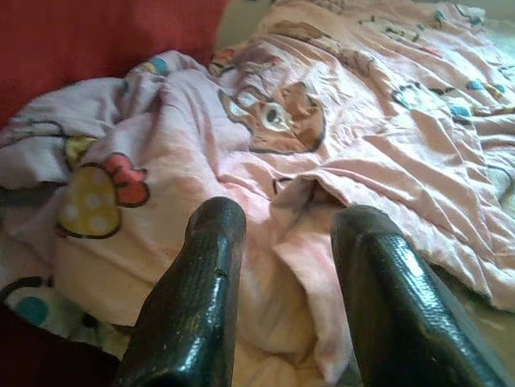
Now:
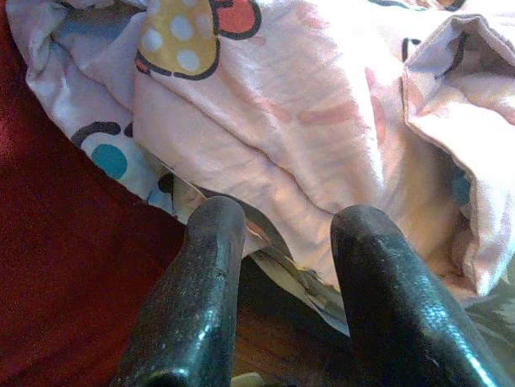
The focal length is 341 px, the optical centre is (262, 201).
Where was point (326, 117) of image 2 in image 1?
hidden
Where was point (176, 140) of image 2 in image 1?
[90, 287]
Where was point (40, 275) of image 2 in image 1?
out of view
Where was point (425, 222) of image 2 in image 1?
[296, 327]
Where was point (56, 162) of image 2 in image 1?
out of view
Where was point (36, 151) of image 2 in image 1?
out of view
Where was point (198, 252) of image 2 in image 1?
on the gripper
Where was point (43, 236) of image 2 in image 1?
out of view
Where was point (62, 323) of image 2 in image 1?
out of view
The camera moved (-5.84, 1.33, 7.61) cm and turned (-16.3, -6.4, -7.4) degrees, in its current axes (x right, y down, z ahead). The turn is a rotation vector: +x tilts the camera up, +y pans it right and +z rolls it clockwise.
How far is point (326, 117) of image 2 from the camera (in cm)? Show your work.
Same point in image 1: hidden, so can't triangulate
Estimated depth ≈ 23.3 cm
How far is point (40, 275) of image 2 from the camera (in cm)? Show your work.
Same point in image 1: out of view, so can't triangulate
Estimated depth ≈ 32.6 cm
